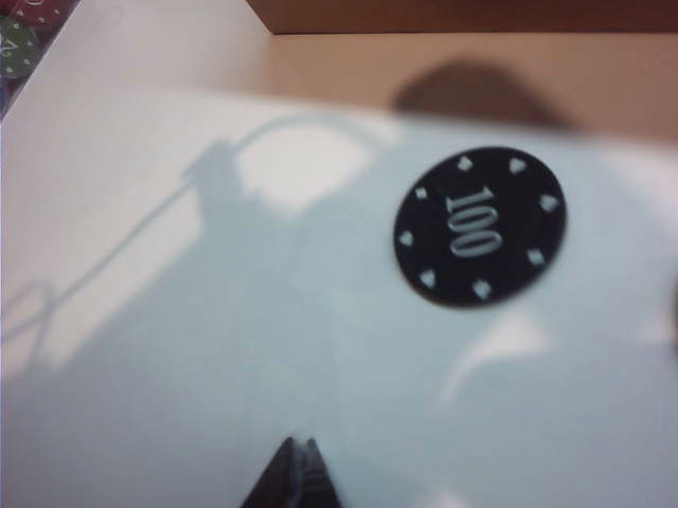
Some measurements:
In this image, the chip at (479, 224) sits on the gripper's right.
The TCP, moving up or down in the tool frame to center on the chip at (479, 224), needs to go 1.2 in up.
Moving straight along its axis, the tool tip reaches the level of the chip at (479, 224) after 1.4 in.
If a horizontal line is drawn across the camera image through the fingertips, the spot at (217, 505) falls below it.
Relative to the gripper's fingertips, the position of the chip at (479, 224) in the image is higher.
